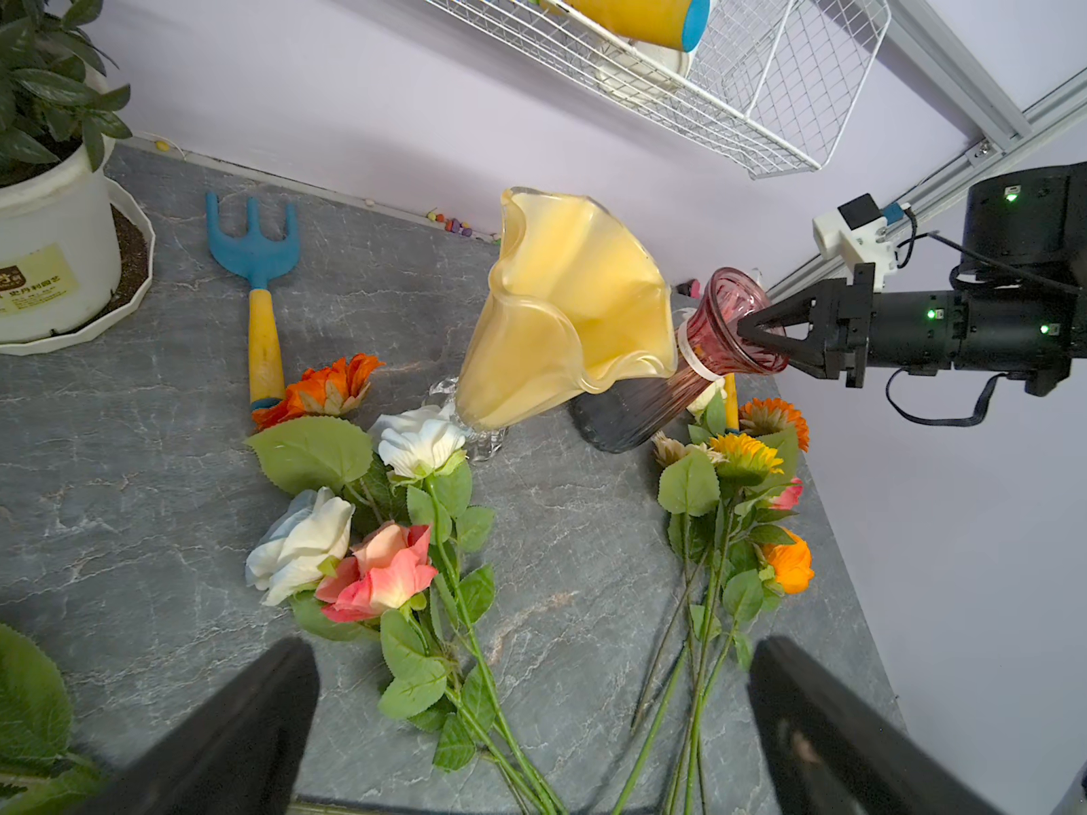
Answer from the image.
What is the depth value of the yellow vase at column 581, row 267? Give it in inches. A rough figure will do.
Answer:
14 in.
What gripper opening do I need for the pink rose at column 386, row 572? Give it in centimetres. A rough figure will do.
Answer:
5 cm.
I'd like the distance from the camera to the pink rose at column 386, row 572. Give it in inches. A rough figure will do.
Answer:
13 in.
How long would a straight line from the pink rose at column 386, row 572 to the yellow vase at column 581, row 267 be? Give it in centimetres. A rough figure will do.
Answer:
25 cm.
